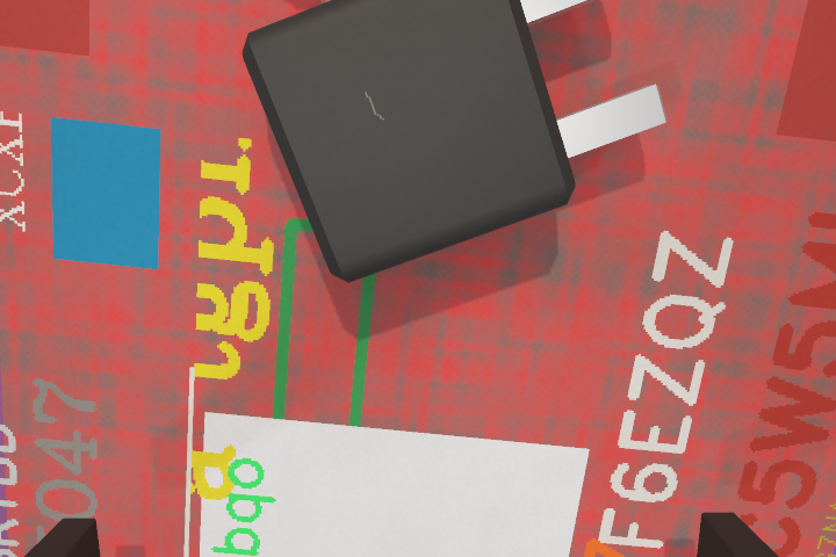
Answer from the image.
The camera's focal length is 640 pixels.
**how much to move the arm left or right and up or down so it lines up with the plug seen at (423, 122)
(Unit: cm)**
Right 0.4 cm / up 7.2 cm

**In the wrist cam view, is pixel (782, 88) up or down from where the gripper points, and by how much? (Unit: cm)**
Up 7.8 cm

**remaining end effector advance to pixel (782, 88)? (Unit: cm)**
1.5 cm

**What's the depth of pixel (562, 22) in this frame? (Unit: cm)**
11.0 cm

